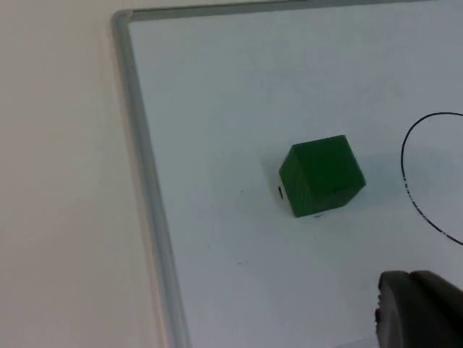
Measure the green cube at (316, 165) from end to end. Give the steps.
True span ~ 6.3 cm
Edges: (310, 141), (328, 209)
Apparent span = sqrt((328 - 310)**2 + (209 - 141)**2) = 70 px
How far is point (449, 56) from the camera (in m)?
0.53
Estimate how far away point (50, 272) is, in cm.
34.1
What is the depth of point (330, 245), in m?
0.39
